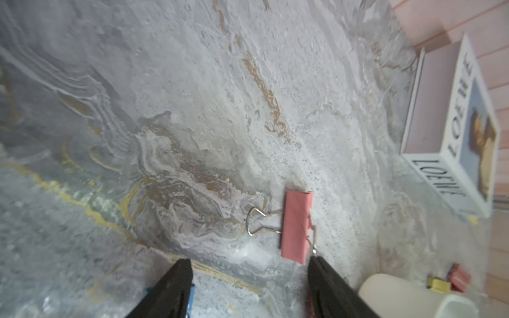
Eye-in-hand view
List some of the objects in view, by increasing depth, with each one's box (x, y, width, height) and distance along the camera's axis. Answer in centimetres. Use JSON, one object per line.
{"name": "red binder clip", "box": [246, 191, 70, 73], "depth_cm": 14.0}
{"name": "yellow toy block", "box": [428, 277, 23, 16], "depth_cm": 28.2}

